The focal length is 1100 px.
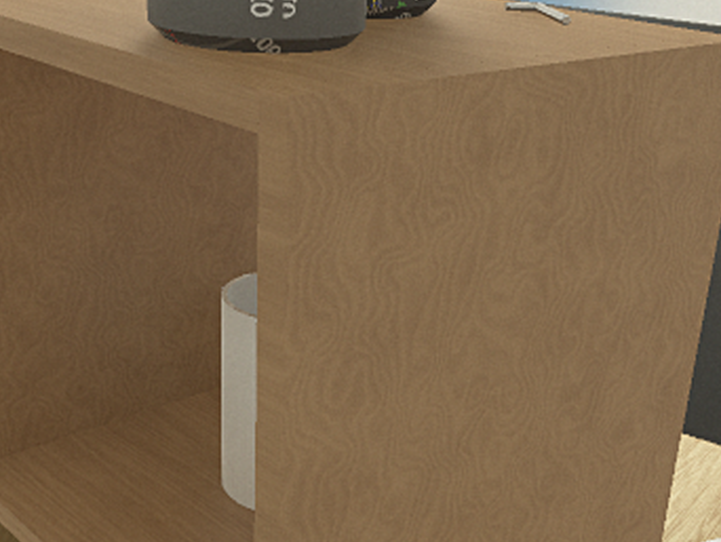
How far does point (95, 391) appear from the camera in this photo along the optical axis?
667 millimetres

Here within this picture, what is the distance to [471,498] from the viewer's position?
46.8 centimetres

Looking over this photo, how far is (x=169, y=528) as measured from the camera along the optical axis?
57.5 centimetres

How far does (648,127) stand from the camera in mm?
477

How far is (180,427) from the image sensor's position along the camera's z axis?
0.68 meters

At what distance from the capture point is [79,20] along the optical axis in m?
0.47

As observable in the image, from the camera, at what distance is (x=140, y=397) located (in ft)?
2.27

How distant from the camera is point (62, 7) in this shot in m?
0.50

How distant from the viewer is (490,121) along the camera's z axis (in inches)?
15.93
